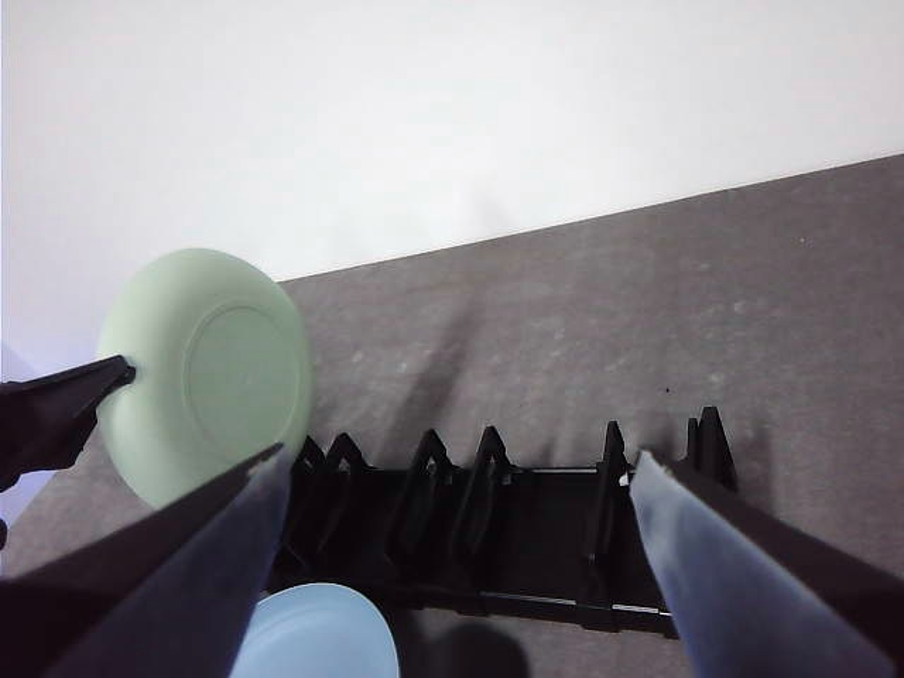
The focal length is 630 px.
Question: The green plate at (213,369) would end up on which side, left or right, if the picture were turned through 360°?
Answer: left

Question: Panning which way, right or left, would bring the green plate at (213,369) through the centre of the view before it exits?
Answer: left

